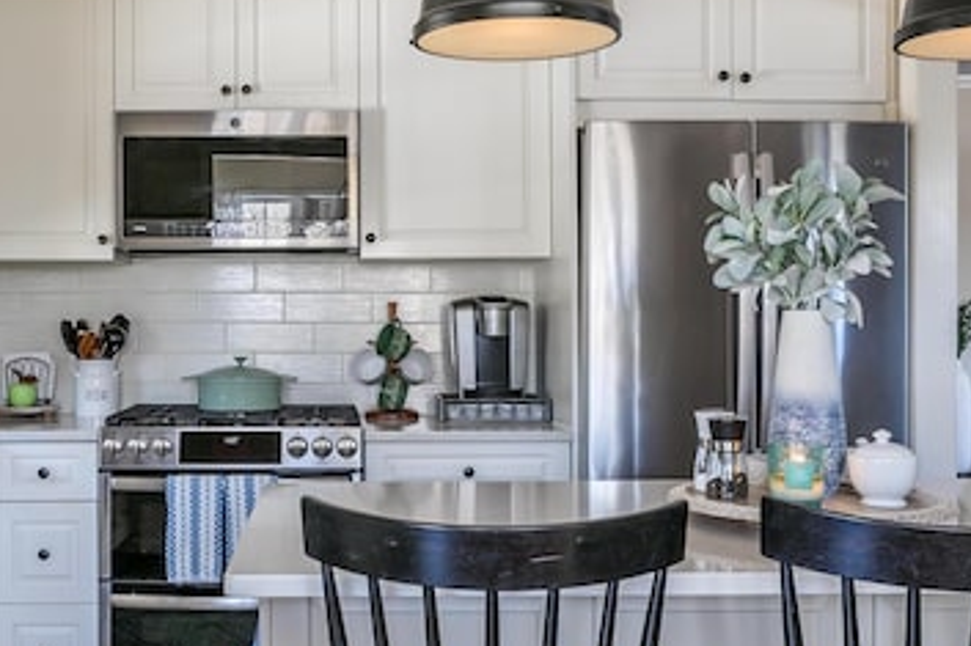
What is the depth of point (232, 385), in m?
3.37
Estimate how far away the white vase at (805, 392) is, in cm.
181.2
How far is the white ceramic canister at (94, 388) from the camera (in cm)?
345.7
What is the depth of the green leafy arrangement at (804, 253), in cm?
180.5
